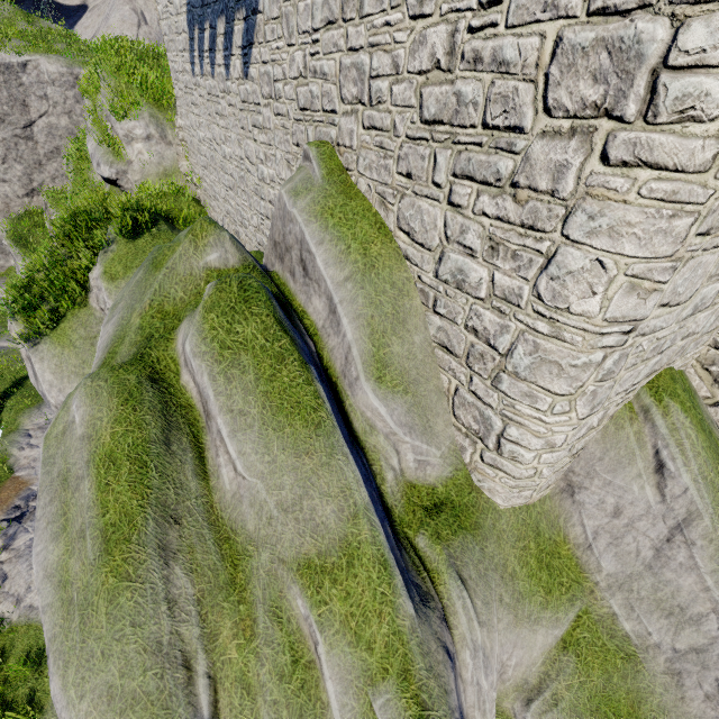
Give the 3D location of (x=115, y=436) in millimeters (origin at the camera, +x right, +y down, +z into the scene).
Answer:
(-2544, 801, 3742)

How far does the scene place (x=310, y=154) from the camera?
5.88 m

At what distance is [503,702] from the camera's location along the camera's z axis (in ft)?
16.5

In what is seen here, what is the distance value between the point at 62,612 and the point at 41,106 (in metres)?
34.2

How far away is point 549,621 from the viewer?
4887mm

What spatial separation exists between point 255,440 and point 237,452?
22 centimetres

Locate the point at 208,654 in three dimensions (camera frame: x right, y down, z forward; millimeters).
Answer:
(-1430, 2791, 3402)

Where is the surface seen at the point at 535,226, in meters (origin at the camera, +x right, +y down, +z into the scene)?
(1.65, -1.25, 3.38)

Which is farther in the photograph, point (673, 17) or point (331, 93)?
point (331, 93)

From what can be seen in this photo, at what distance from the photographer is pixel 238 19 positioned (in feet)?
25.5

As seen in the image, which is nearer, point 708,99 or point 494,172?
point 708,99

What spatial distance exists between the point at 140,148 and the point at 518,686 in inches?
894

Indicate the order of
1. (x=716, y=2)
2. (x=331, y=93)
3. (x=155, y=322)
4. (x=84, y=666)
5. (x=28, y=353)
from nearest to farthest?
(x=716, y=2), (x=84, y=666), (x=155, y=322), (x=331, y=93), (x=28, y=353)

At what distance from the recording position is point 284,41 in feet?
20.9

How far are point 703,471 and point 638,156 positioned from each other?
4126mm

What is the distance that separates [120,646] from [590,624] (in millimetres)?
5582

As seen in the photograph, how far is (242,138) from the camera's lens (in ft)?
31.8

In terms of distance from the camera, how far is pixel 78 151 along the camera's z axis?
23.5m

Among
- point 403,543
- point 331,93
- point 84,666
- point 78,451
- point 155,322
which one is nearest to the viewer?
point 84,666

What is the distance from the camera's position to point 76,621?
3.22 meters

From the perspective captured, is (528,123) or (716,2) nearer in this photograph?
(716,2)

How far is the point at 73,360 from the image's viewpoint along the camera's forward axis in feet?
42.1

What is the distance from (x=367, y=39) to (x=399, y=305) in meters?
3.38
